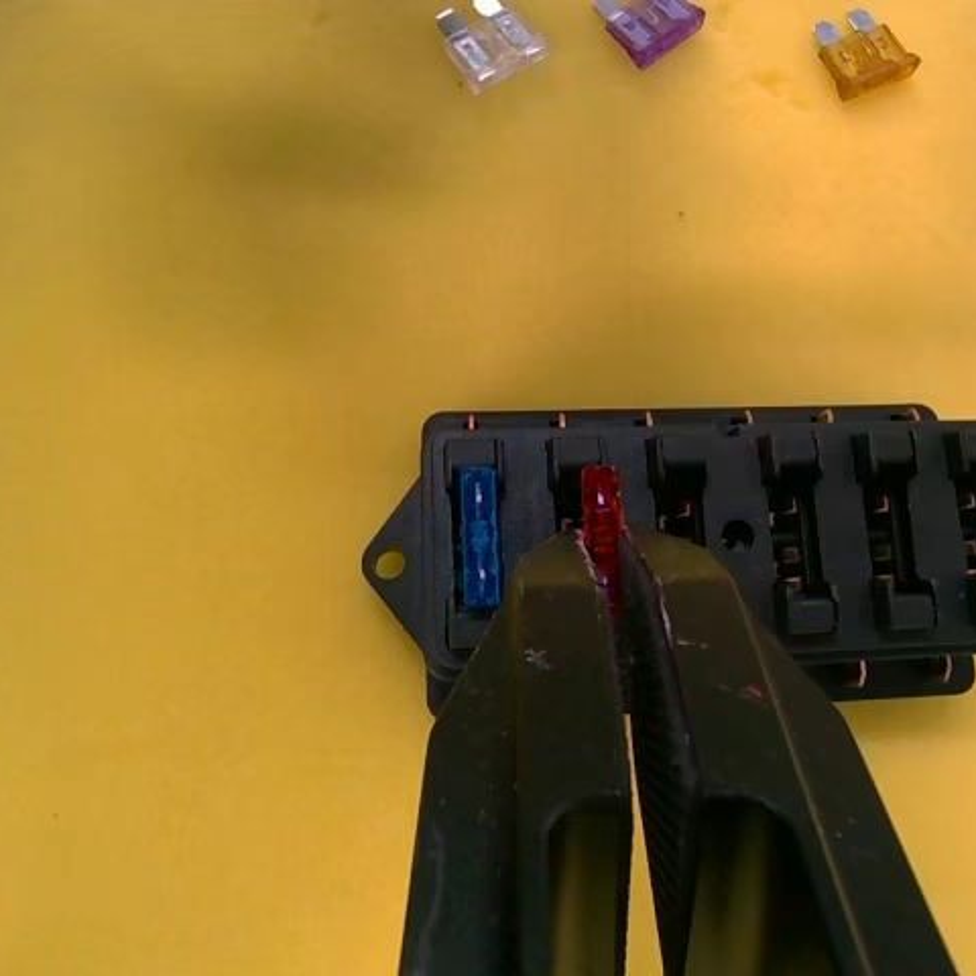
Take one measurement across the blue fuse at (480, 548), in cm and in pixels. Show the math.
Physical size ≈ 2.1 cm
Edges: (480, 466), (480, 611)
Size in the image = 611 - 466 = 145 px
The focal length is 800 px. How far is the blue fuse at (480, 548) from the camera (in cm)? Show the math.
Distance from the camera = focal length × physical size / size in the image = 800 × 2.1 / 145 = 11.6 cm
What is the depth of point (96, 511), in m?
0.132
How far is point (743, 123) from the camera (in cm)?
16.6
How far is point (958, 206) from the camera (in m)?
0.166
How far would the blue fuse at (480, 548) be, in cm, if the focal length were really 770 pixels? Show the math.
Distance from the camera = focal length × physical size / size in the image = 770 × 2.1 / 145 = 11.2 cm
